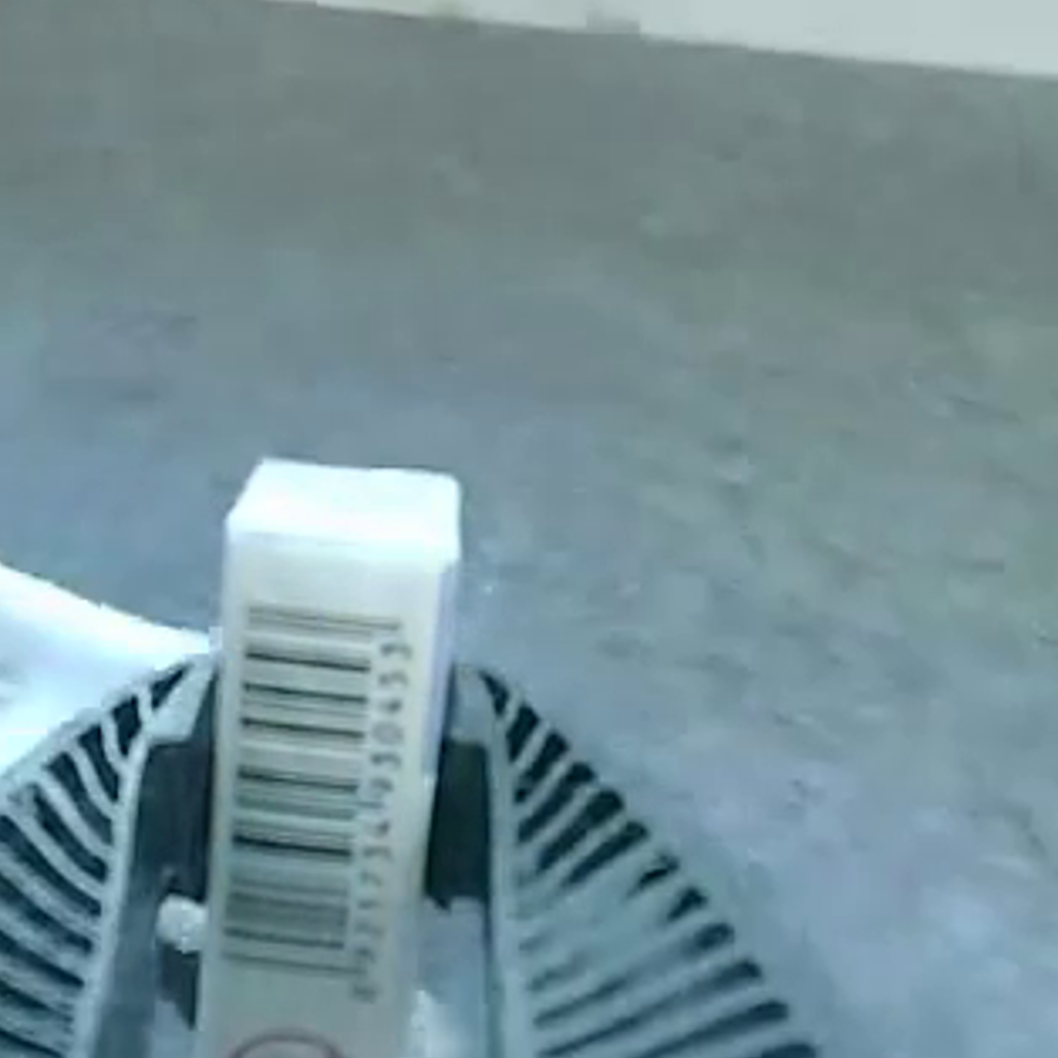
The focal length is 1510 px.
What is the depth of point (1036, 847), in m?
0.306
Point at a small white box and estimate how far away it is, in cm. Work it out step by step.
Position in the image: (341, 614)
Endpoints: (211, 838), (426, 852)
Apparent size = √((426 - 211)² + (852 - 838)²) = 215 px
Physical size ≈ 1.7 cm
Distance from the camera = focal length × physical size / apparent size = 1510 × 1.7 / 215 = 11.9 cm
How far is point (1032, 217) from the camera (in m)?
0.415
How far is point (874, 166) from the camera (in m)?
0.438
